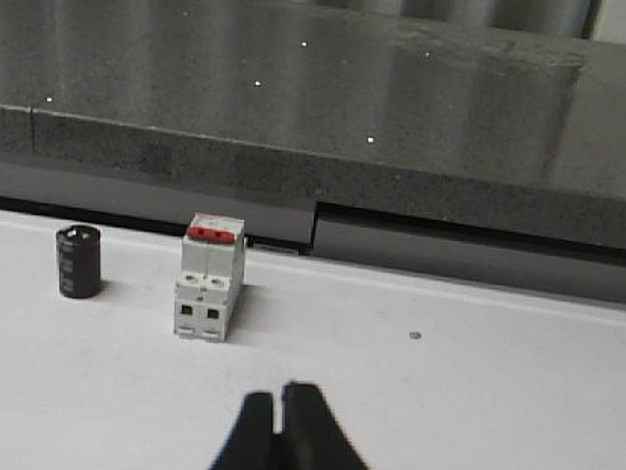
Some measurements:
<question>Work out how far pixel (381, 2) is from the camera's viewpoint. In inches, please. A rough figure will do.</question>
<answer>Maybe 41 in.</answer>
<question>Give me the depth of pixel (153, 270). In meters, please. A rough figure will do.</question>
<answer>0.57 m, roughly.</answer>
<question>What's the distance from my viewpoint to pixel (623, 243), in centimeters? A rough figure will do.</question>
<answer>57 cm, roughly.</answer>
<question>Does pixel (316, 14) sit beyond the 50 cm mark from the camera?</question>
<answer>yes</answer>
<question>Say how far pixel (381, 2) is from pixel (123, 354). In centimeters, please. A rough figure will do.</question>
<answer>Roughly 73 cm in a straight line.</answer>
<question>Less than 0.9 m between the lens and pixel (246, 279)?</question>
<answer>yes</answer>
